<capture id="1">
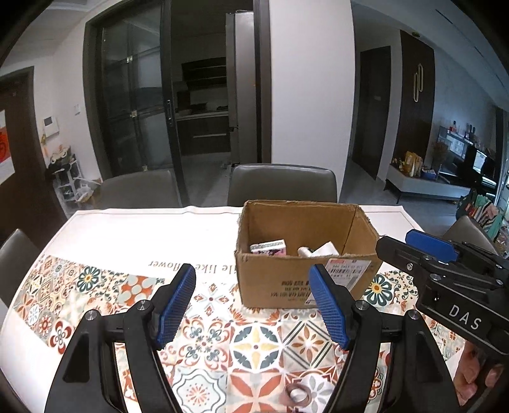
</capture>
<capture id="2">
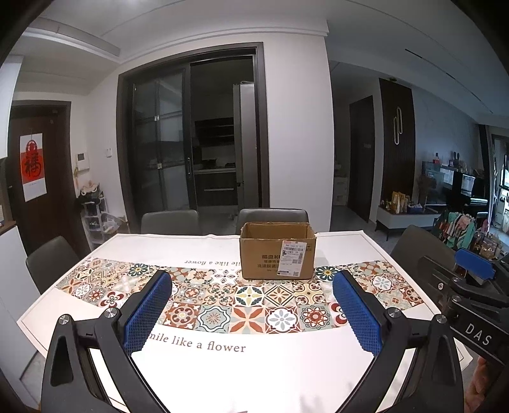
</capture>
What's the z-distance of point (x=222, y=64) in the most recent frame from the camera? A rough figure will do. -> roughly 160 centimeters
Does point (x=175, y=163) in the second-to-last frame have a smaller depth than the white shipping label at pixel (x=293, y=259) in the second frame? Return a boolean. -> false
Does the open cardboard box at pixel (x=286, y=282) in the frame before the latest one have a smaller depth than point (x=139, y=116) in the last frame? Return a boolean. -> true
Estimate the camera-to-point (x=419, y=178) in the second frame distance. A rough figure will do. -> roughly 217 centimeters
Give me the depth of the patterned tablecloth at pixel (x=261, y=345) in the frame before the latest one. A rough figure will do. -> roughly 28 centimeters
